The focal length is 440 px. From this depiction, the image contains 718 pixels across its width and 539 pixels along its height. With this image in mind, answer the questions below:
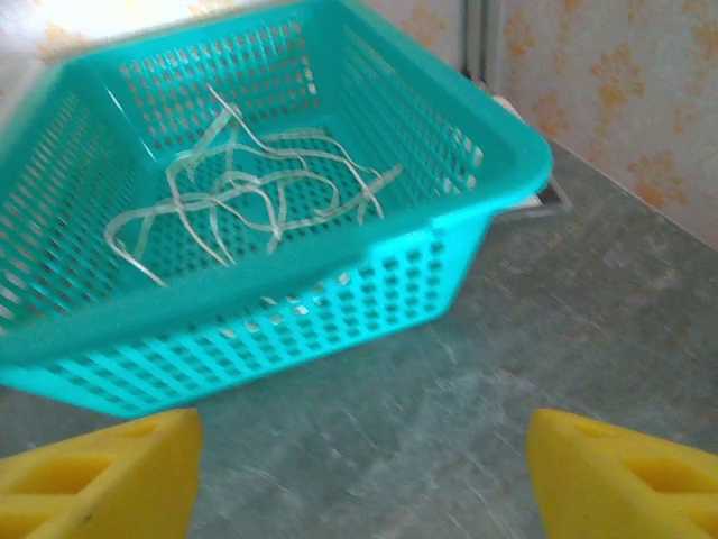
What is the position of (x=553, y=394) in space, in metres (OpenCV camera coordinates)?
(0.091, 0.062, 0.210)

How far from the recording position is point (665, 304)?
9.29 inches

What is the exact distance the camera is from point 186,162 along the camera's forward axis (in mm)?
415

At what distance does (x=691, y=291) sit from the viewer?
9.45 inches

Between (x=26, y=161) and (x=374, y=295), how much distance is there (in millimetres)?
228

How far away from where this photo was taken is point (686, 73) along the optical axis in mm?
303

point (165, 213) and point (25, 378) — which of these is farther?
point (165, 213)

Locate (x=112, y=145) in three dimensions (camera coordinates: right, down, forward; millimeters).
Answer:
(-216, -103, 374)

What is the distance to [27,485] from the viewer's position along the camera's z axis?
65 millimetres

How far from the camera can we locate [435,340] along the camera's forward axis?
0.241 metres

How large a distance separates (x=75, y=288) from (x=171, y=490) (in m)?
0.217

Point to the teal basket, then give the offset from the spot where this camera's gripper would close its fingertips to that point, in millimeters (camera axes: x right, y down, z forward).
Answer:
[338, 304], offset (-11, -18, 100)

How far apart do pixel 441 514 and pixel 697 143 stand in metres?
0.310

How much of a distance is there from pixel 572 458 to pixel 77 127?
389mm

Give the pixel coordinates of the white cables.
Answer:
(248, 191)

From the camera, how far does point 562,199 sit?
306 millimetres

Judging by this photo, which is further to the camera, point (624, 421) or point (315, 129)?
point (315, 129)

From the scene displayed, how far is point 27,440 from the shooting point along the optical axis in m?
0.232

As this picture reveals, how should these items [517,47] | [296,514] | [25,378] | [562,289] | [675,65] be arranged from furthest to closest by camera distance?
[517,47]
[675,65]
[562,289]
[296,514]
[25,378]
